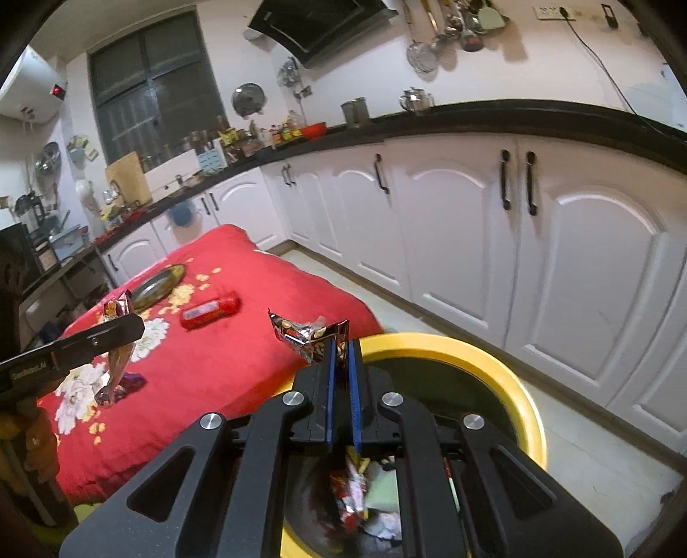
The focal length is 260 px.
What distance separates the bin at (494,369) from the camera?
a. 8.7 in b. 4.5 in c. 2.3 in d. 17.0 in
a
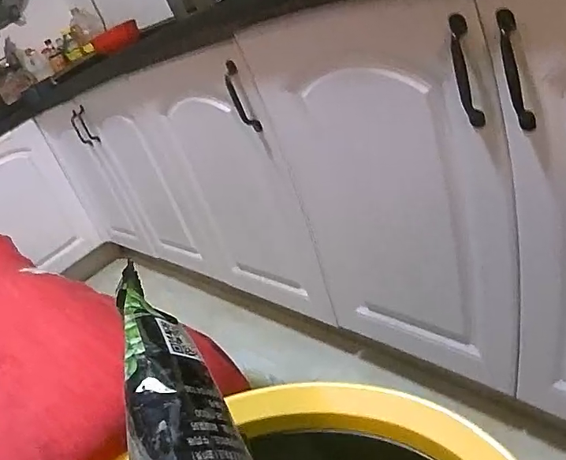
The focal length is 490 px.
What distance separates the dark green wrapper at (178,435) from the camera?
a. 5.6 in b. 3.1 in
b
